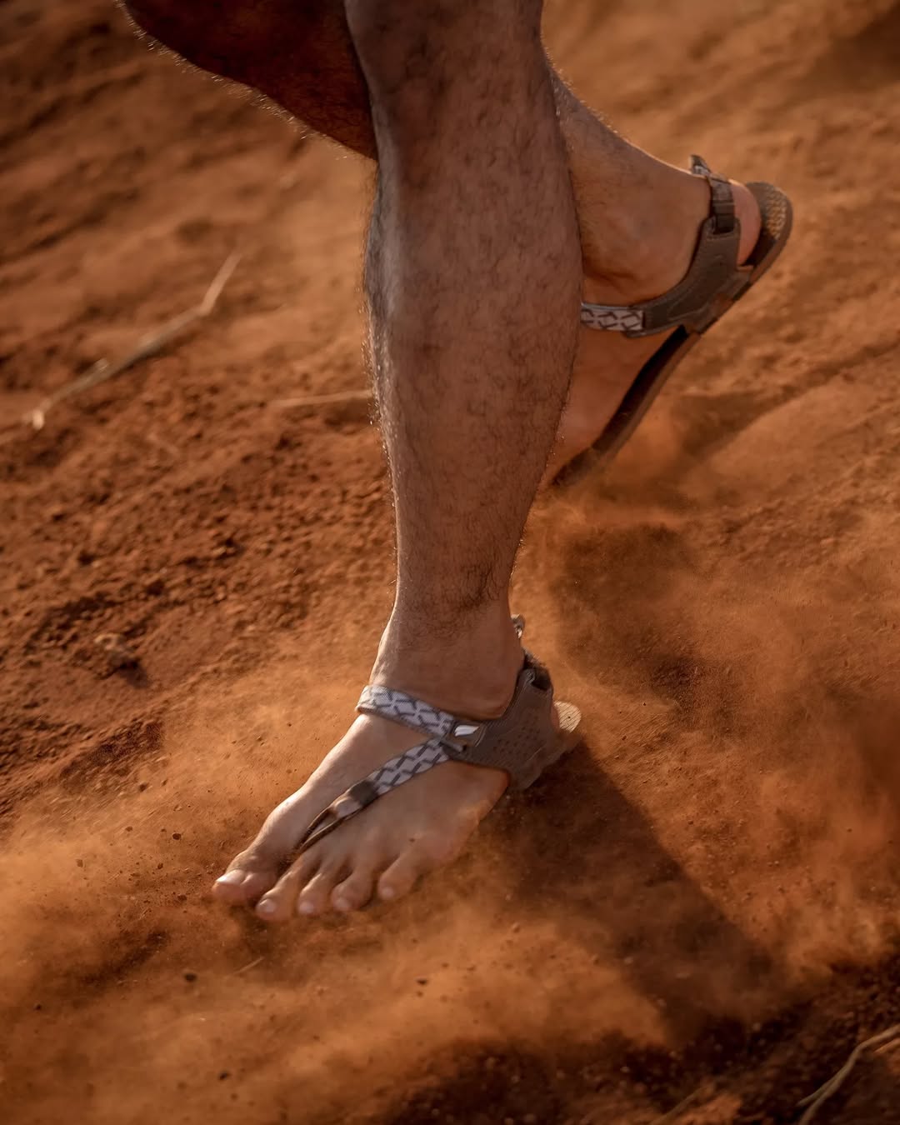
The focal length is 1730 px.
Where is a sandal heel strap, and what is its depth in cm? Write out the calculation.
Location: (695, 285)
Opposite edges: (637, 334), (736, 217)
Apparent size = √((736 - 637)² + (334 - 217)²) = 153 px
Actual size ≈ 9.3 cm
Distance = focal length · actual size / apparent size = 1730 · 9.3 / 153 = 105.2 cm
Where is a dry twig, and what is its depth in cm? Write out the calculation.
Location: (140, 347)
Opposite edges: (27, 423), (238, 259)
Apparent size = √((238 - 27)² + (423 - 259)²) = 267 px
Actual size ≈ 21.5 cm
Distance = focal length · actual size / apparent size = 1730 · 21.5 / 267 = 139.3 cm
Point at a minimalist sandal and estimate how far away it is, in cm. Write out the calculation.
Location: (687, 305)
Opposite edges: (562, 482), (770, 183)
Apparent size = √((770 - 562)² + (482 - 183)²) = 364 px
Actual size ≈ 22.3 cm
Distance = focal length · actual size / apparent size = 1730 · 22.3 / 364 = 106.0 cm
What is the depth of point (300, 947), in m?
0.90
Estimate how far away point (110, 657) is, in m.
1.10
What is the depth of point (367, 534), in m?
1.14
